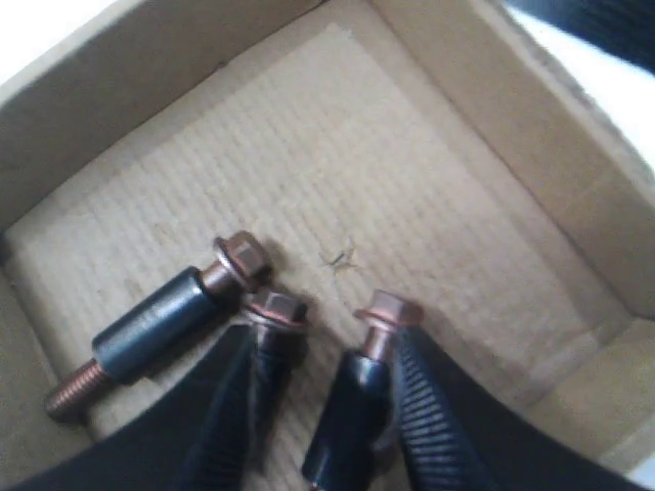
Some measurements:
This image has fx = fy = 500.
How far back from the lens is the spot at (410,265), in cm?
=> 15.0 centimetres.
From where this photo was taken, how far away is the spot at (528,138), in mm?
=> 134 millimetres.
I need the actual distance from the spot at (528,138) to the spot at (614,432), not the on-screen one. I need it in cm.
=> 7.3 centimetres.
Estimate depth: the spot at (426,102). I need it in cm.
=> 15.9 centimetres.
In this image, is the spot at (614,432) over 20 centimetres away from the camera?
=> No.
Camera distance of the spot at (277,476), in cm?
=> 14.2 centimetres.
